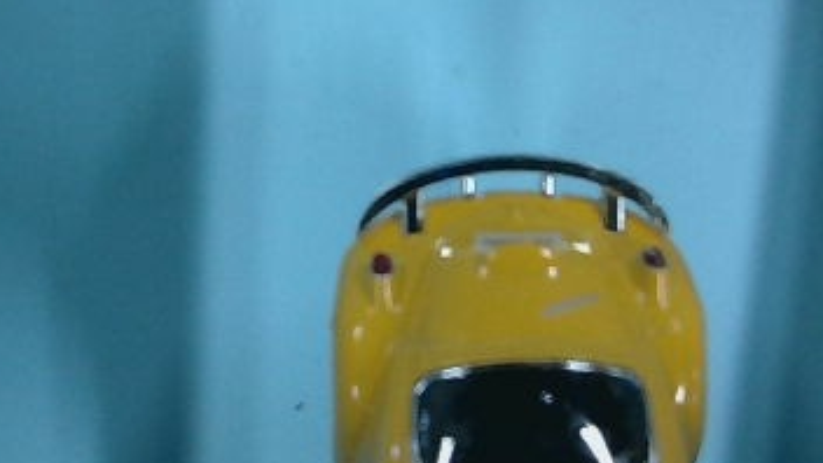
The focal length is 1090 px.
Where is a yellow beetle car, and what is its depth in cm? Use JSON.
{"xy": [517, 319], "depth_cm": 13.3}
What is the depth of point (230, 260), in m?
0.195
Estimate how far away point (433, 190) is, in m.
0.165
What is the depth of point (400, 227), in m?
0.155
